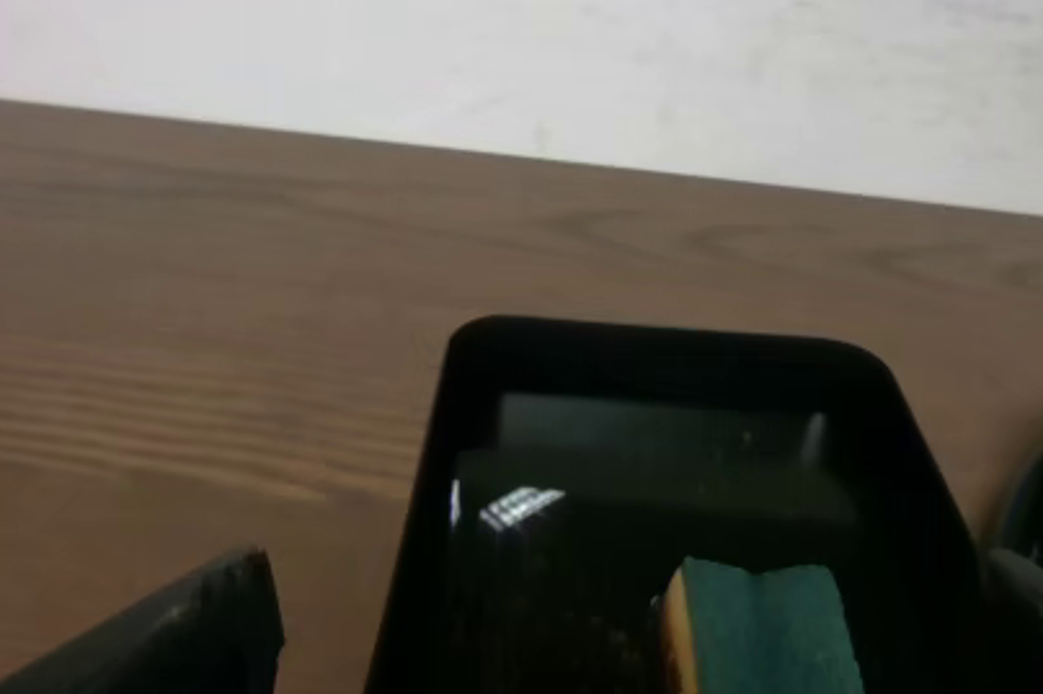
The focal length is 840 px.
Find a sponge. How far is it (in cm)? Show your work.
Location: (755, 633)
Opposite edges: (669, 660), (853, 660)
Apparent size = 853 - 669 = 184 px
True size ≈ 5.3 cm
Distance = focal length · true size / apparent size = 840 · 5.3 / 184 = 24.2 cm
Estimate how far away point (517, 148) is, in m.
0.584
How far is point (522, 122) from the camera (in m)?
0.573
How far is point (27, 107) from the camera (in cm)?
58.3
